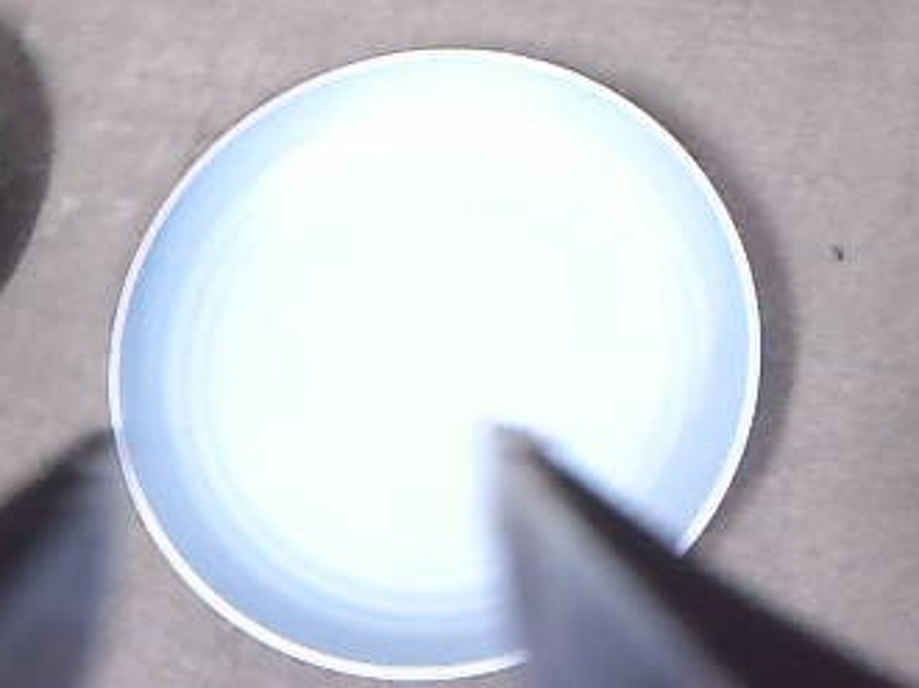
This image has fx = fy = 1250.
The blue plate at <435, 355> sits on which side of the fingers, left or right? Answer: right
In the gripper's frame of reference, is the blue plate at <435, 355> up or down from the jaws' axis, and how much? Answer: down: 11.6 centimetres
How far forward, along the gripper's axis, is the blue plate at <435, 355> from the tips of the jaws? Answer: roughly 24.6 centimetres
